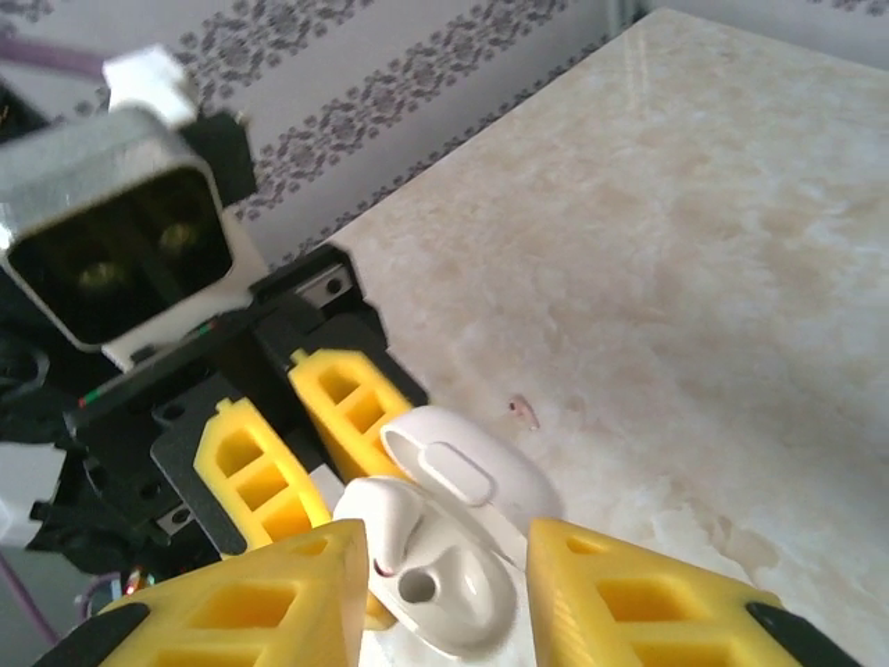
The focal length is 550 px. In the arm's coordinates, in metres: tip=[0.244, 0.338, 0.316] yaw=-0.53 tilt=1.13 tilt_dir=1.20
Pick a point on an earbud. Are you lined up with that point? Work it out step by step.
Earbud: at (384, 503)
Going straight down, the gripper lands at: (479, 573)
Offset right in the image: about -0.016 m
Offset up in the image: about 0.011 m
Image right, in the arm's axes = (cos(yaw), sin(yaw)) = (cos(-0.53), sin(-0.53)) = (0.863, -0.506)
Image up, in the arm's axes = (-sin(yaw), cos(yaw)) = (0.506, 0.863)
Move = offset right * image right + offset up * image up = -0.016 * (0.863, -0.506) + 0.011 * (0.506, 0.863) = (-0.008, 0.018) m
New position = tip + move = (0.244, 0.338) + (-0.008, 0.018) = (0.236, 0.356) m
Length of the move = sqrt((-0.008)^2 + 0.018^2) = 0.01970 m
Lined up (within 0.02 m)? 0.01970 < 0.02, so yes
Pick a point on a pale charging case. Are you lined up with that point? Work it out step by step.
Pale charging case: at (479, 492)
Going straight down, the gripper lands at: (479, 573)
Offset right in the image: about 0.005 m
Offset up in the image: about 0.010 m
Image right, in the arm's axes = (cos(yaw), sin(yaw)) = (cos(-0.53), sin(-0.53)) = (0.863, -0.506)
Image up, in the arm's axes = (-sin(yaw), cos(yaw)) = (0.506, 0.863)
Move = offset right * image right + offset up * image up = 0.005 * (0.863, -0.506) + 0.010 * (0.506, 0.863) = (0.009, 0.006) m
New position = tip + move = (0.244, 0.338) + (0.009, 0.006) = (0.253, 0.344) m
Length of the move = sqrt(0.009^2 + 0.006^2) = 0.011 m
Lined up (within 0.02 m)? 0.011 < 0.02, so yes
